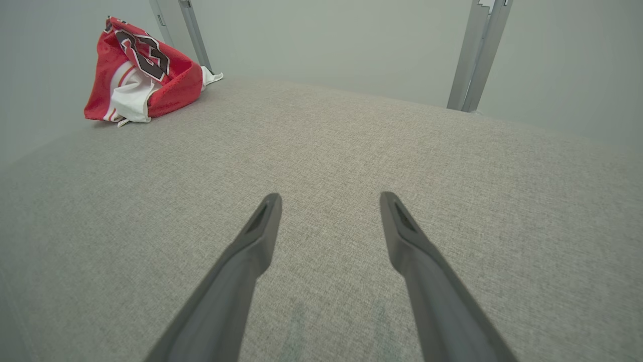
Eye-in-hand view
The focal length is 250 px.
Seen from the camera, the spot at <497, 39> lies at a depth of 48.9 cm.
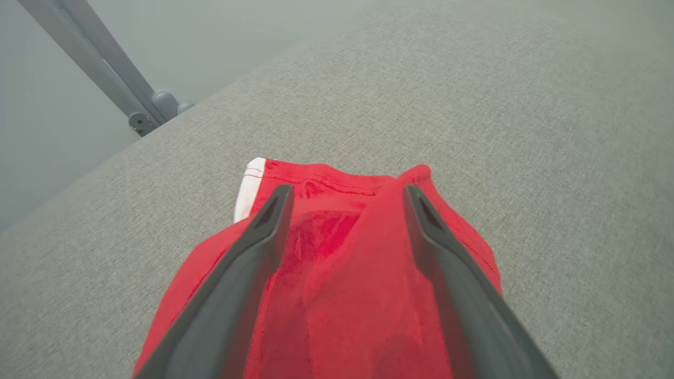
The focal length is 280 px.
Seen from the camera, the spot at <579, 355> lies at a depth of 14.5 cm.
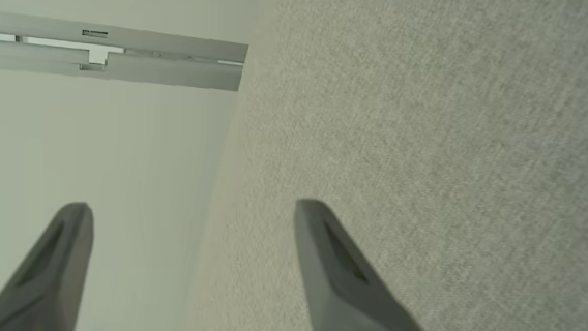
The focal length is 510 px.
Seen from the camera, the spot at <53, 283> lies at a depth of 8.0 cm.
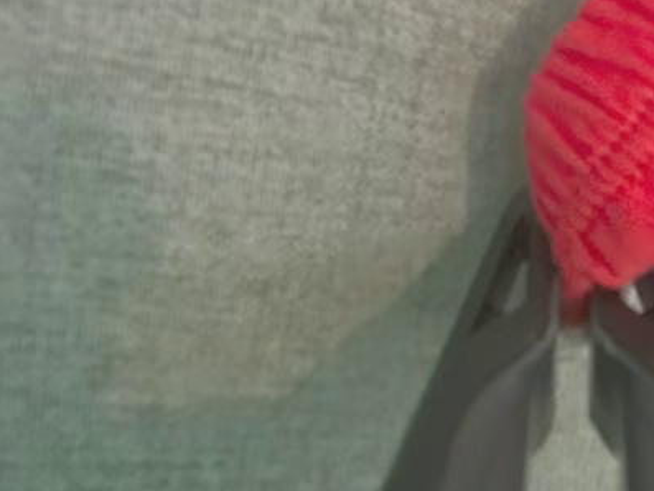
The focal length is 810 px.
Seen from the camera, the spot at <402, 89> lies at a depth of 9.1 cm.
